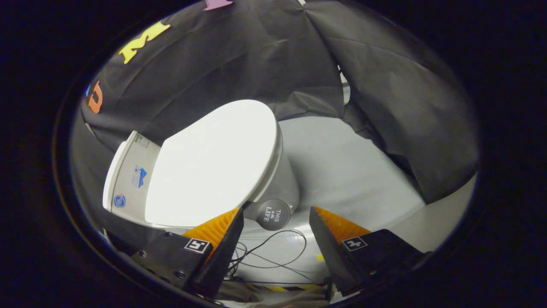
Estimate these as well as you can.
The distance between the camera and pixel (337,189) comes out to 49.6 cm.
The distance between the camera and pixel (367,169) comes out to 50.2 cm.
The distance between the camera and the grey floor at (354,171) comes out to 51.9 cm.
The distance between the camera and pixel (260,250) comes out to 40.7 cm.
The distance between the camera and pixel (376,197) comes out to 40.6 cm.
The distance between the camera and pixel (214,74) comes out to 61.6 cm.
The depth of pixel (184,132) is 36.2 cm.
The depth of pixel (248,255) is 39.7 cm.
